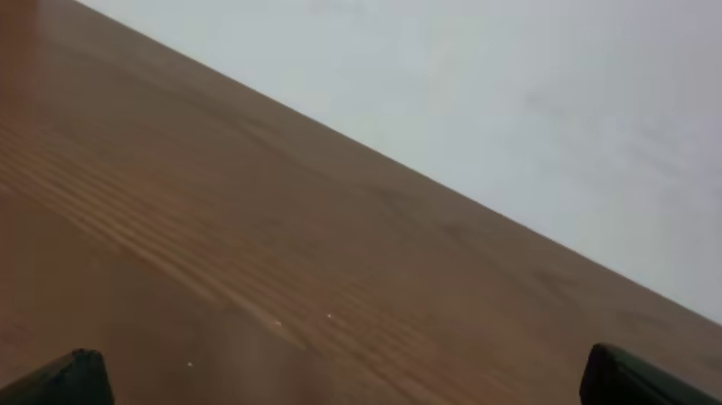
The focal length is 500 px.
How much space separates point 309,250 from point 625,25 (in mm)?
391

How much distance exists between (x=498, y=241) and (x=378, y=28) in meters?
0.276

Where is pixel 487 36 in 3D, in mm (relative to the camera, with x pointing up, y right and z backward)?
(180, 136, -543)

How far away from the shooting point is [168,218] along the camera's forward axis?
0.369m

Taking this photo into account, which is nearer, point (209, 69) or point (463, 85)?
point (463, 85)

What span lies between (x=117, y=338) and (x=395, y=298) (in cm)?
21.3

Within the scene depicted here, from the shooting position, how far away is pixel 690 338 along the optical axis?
1.876 feet

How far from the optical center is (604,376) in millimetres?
91

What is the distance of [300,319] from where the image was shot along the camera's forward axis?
0.343 metres

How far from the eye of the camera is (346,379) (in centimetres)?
31.8

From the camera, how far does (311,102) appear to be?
623mm

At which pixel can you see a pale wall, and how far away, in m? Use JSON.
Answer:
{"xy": [532, 57], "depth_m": 0.543}

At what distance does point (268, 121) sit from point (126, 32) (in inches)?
9.03

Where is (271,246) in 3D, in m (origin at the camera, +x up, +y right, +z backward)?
(-0.035, -0.072, -0.394)

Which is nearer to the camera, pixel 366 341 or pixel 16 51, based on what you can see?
pixel 366 341

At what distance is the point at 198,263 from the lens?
34.6cm

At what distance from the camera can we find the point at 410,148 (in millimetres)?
619

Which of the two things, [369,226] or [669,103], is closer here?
[369,226]
